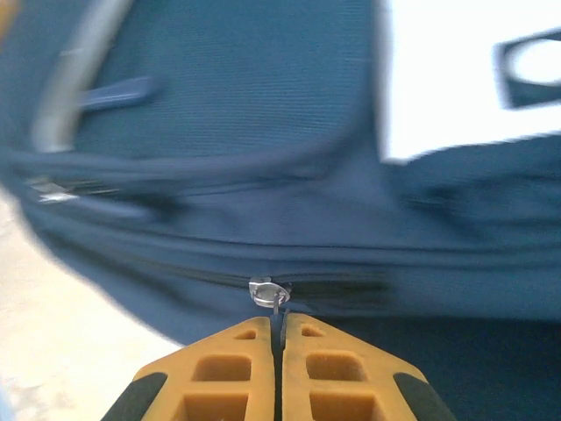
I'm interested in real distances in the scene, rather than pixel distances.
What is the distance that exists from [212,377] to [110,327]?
188 mm

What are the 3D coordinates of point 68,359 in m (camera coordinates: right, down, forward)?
(-0.143, 0.103, 0.234)

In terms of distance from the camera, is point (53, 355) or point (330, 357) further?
point (53, 355)

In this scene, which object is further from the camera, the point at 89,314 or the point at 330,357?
the point at 89,314

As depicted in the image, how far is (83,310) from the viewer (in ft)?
0.788

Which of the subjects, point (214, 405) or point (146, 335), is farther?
point (146, 335)

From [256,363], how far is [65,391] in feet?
0.754

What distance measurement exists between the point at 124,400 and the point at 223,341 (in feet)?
0.079

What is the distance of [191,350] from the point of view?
7.2cm

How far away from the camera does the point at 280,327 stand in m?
0.083

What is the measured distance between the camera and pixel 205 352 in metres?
0.072

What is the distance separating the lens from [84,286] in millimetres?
246

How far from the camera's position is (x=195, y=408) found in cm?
6.0

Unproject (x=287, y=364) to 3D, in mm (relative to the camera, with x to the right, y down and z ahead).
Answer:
(2, 30, 67)

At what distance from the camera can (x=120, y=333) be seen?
223mm

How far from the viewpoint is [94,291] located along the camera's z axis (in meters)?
0.241

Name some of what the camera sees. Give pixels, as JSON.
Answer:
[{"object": "silver zipper slider", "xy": [267, 291]}]
